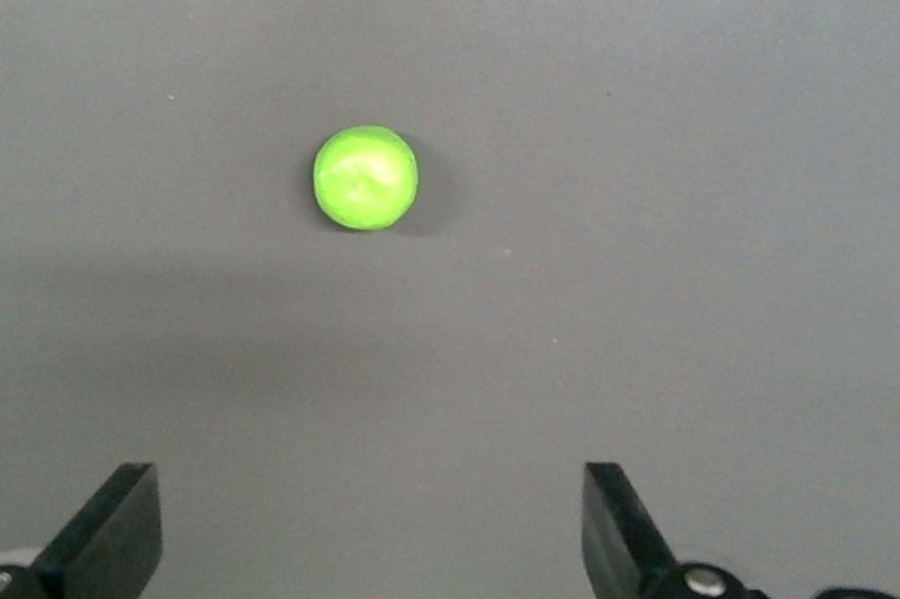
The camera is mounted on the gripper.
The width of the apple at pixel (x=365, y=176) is 7.8 cm.
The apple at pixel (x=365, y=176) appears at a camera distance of 51.3 cm.
